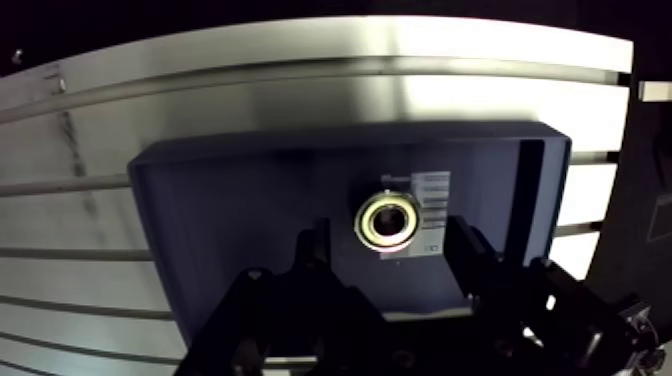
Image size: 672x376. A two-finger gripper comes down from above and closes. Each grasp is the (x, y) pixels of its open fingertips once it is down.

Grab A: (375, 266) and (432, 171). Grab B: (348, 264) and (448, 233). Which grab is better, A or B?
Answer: A

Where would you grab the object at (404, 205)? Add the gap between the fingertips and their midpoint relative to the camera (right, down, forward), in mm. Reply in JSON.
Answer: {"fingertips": [[334, 231], [439, 196]], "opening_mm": 57, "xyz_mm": [33, 11, 193]}

